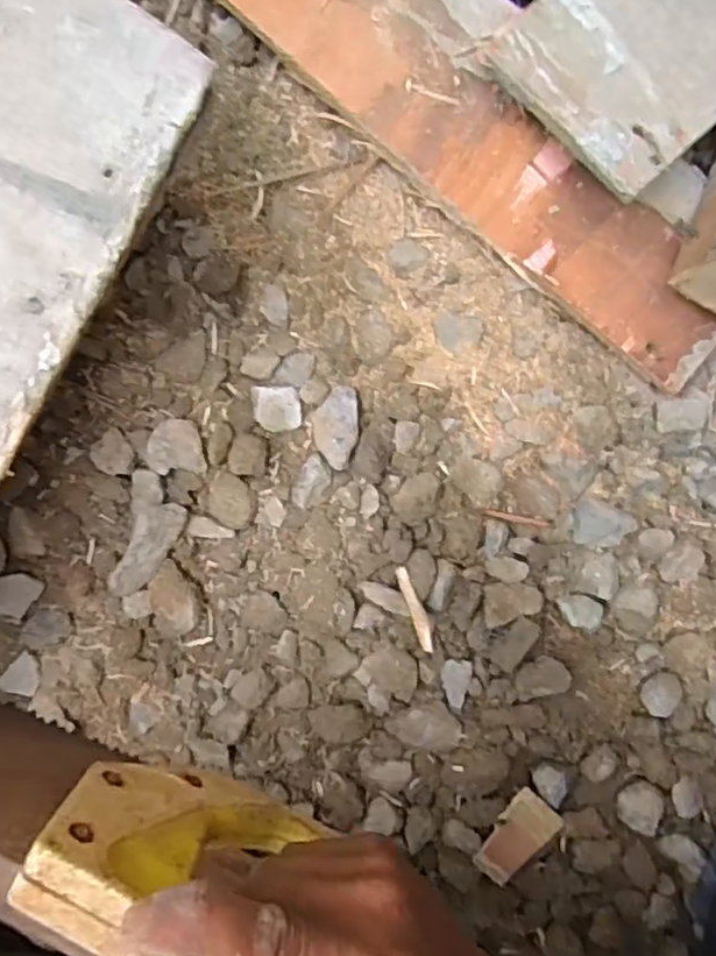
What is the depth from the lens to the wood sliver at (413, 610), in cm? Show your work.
Edge pixels: (400, 566), (432, 653)
Physical span across the line of sight ≈ 4.5 cm
Span in pixels = √((432 − 400)² + (653 − 566)²) = 93 px
Focal length ≈ 720 px
Depth = focal length × physical span ÷ span in pixels = 720 × 4.5 ÷ 93 = 34.8 cm
